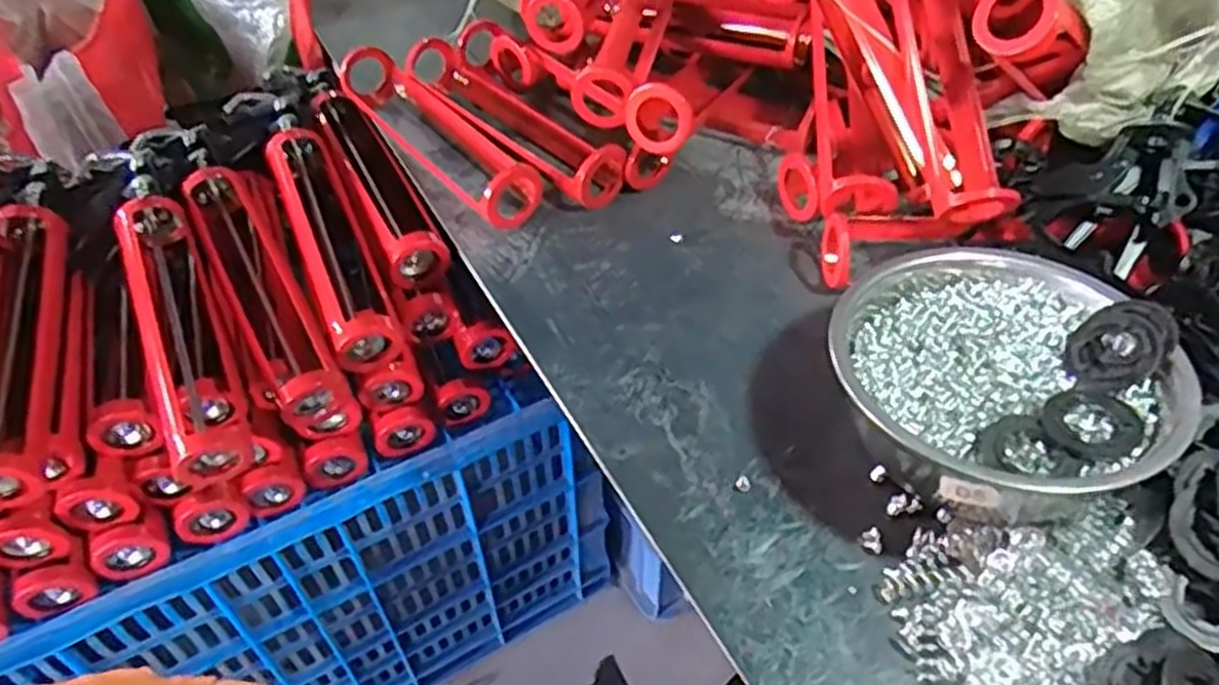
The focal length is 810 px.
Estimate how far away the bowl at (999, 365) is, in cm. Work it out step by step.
Endpoints: (838, 381), (1201, 383)
Actual size ≈ 21.1 cm
Size in the image = √((1201 - 838)² + (383 - 381)²) = 363 px
Depth = focal length × actual size / size in the image = 810 × 21.1 / 363 = 47.1 cm
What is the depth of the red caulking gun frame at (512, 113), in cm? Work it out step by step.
Endpoints: (406, 57), (621, 188)
Actual size ≈ 22.1 cm
Size in the image = √((621 - 406)² + (188 - 57)²) = 252 px
Depth = focal length × actual size / size in the image = 810 × 22.1 / 252 = 71.0 cm
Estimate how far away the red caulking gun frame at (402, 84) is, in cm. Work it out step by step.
Endpoints: (344, 58), (533, 214)
Actual size ≈ 21.0 cm
Size in the image = √((533 - 344)² + (214 - 58)²) = 245 px
Depth = focal length × actual size / size in the image = 810 × 21.0 / 245 = 69.4 cm
